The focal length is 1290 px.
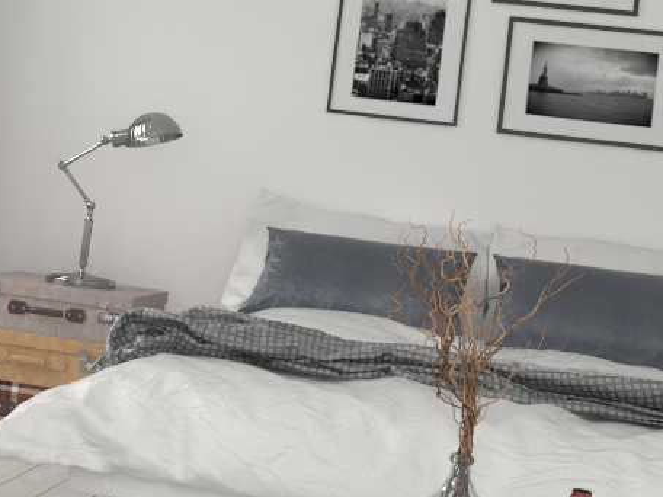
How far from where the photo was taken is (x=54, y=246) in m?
5.54

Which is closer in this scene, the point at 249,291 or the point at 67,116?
the point at 249,291

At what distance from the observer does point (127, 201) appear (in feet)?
18.0

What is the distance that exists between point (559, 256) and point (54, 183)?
2161 mm

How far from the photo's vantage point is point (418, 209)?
5338 millimetres

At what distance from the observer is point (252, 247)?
16.7ft

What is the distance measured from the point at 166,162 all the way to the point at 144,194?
0.54ft

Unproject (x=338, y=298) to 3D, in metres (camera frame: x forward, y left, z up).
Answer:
(4.69, -0.02, -0.18)

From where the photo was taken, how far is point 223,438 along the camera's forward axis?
3.06 metres

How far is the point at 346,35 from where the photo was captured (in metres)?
5.36

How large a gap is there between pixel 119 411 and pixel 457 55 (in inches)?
106

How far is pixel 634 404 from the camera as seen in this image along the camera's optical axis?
11.4ft

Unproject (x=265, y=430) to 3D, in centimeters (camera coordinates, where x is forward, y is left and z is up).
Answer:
(306, 15, -42)

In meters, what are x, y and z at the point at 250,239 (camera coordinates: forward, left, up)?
(5.13, 0.32, 0.04)

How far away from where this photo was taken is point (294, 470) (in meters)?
3.02

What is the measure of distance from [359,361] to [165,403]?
0.61 meters

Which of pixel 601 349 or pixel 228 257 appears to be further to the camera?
pixel 228 257

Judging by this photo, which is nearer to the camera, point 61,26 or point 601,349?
point 601,349

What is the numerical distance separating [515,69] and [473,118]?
266 millimetres

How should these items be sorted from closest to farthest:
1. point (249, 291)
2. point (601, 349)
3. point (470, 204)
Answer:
point (601, 349)
point (249, 291)
point (470, 204)

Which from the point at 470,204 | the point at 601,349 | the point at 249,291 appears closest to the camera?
the point at 601,349

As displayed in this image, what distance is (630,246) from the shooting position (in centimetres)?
504

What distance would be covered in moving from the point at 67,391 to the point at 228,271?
229 cm
